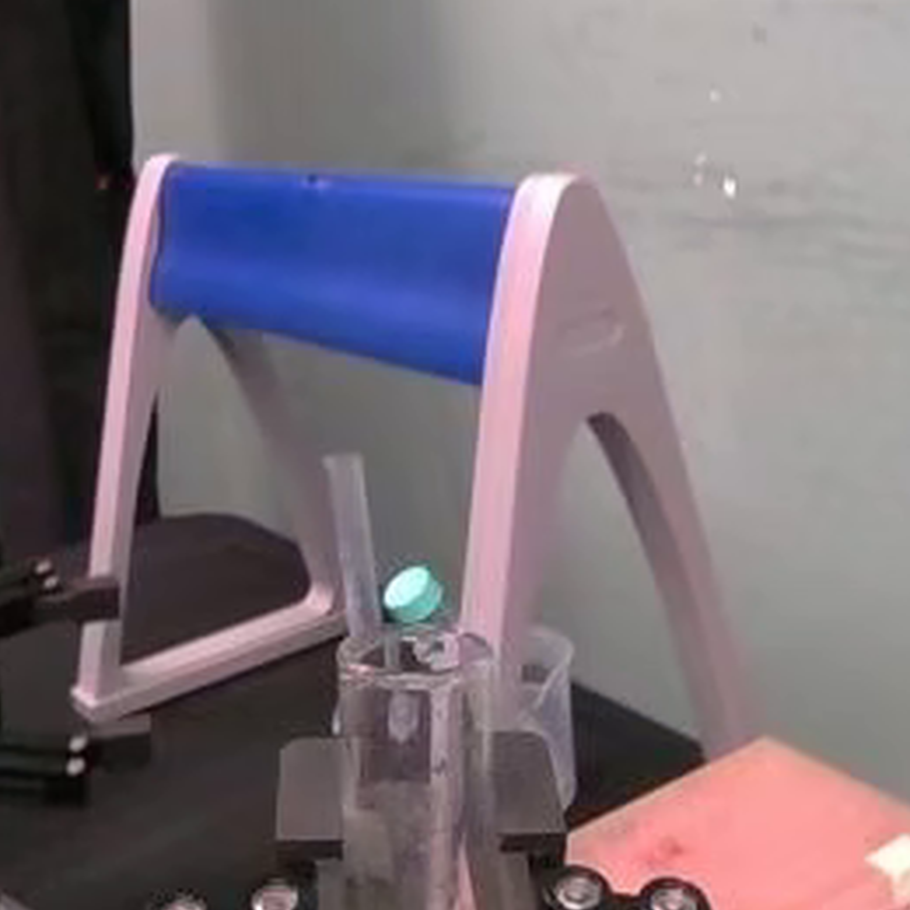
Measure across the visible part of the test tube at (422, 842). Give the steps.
Real size ~ 1.6 cm
Endpoints: (343, 845), (494, 841)
Size in pixels = sqrt((494 - 343)**2 + (845 - 841)**2) = 151 px
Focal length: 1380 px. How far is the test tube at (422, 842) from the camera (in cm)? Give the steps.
Distance = focal length * real size / size in pixels = 1380 * 1.6 / 151 = 14.6 cm
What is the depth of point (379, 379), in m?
1.271
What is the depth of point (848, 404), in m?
0.833
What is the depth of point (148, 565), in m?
0.884
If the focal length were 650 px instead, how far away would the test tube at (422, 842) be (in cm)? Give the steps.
Distance = focal length * real size / size in pixels = 650 * 1.6 / 151 = 6.9 cm
